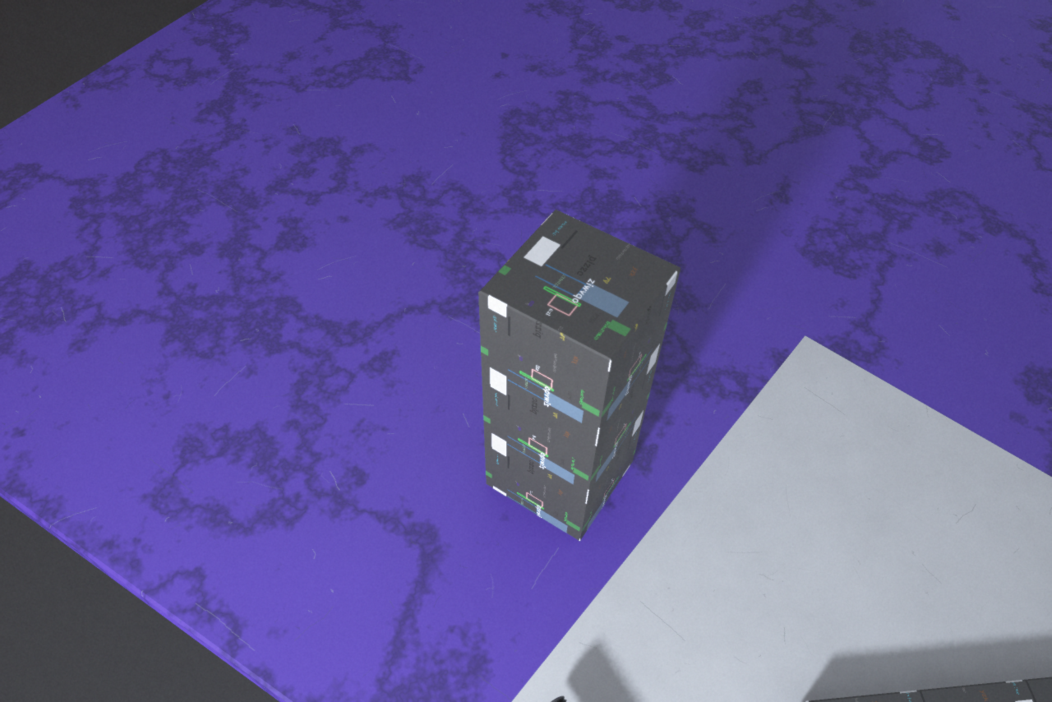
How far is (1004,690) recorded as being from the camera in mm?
457

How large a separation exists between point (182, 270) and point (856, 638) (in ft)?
1.83

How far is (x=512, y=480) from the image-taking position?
522 mm

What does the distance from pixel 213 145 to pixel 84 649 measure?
961 millimetres

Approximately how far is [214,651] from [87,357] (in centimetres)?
25.1

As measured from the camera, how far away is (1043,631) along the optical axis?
498 millimetres

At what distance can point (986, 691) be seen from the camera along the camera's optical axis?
17.95 inches

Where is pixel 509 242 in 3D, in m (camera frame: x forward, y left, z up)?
(0.688, 0.014, 0.091)

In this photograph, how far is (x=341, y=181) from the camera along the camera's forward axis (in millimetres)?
729

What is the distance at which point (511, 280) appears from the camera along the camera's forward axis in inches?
15.70

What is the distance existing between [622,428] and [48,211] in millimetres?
539

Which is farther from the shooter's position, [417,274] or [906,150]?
[906,150]

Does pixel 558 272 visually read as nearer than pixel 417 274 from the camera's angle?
Yes

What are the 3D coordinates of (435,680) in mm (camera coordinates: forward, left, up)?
(475, 53, -190)

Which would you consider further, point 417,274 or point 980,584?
point 417,274

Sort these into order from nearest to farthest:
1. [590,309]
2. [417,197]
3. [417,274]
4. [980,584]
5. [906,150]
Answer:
1. [590,309]
2. [980,584]
3. [417,274]
4. [417,197]
5. [906,150]

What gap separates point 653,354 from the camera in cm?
45.1

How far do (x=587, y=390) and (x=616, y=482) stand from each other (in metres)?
0.17

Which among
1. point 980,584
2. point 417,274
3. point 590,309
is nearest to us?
point 590,309

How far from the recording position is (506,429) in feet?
1.57

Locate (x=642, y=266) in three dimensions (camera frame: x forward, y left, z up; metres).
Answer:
(0.406, -0.058, 0.042)

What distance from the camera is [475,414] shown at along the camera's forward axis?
584 mm

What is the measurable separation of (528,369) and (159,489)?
287 millimetres
